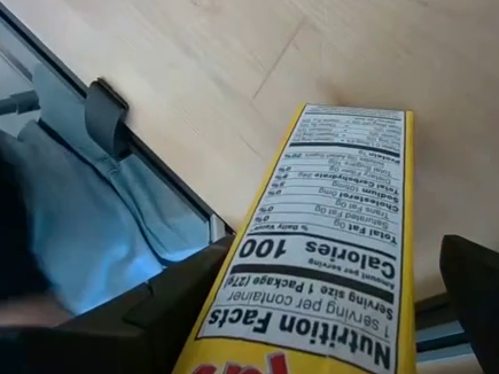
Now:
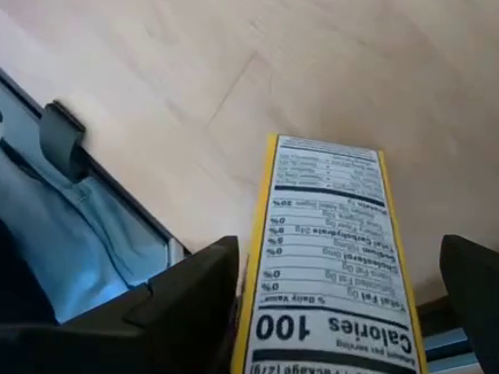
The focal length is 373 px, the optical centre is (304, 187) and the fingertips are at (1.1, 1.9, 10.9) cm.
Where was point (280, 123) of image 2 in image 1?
[328, 92]
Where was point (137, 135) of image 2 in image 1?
[179, 111]
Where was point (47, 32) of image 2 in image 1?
[97, 12]
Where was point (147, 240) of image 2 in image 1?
[179, 212]
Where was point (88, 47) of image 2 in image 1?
[134, 23]
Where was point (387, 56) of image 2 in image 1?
[451, 16]
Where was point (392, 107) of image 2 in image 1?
[453, 71]
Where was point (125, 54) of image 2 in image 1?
[170, 28]
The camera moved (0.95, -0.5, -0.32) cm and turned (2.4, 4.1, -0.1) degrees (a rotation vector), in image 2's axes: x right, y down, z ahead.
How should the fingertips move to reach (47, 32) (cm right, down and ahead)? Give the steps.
Match in image 1: (97, 12)
Lens distortion: small, but the parallax is too slight for a reliable depth
Estimated depth ~ 19.5 cm
Right of the camera ~ -13.6 cm
Down from the camera ~ -8.2 cm
Offset = (right, down, depth) - fingertips = (-13.6, -8.2, 19.5) - (1.1, 1.9, 10.9) = (-14.7, -10.1, 8.6) cm
Would closing now pinch that exact spot? no
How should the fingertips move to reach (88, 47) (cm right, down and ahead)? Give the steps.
Match in image 1: (134, 23)
Lens distortion: small
Corrected for the turn = (134, 23) rotated by (-2.4, -4.1, 0.1) degrees = (104, 36)
Disparity in x = 104 - 88 = 16 px
Pixels from centre = 104 - 304 = -200 px
Depth = (focal length * move right - pixels from centre * move ahead) / disparity = (373 * 0.95 - (-200) * (-0.32)) / 16 = (354.35 - 64) / 16 = 290.35 / 16 = 18.1 cm
Right of the camera ~ -10.6 cm
Down from the camera ~ -6.9 cm
Offset = (right, down, depth) - fingertips = (-10.6, -6.9, 18.1) - (1.1, 1.9, 10.9) = (-11.7, -8.8, 7.2) cm
Would closing now pinch that exact spot? no
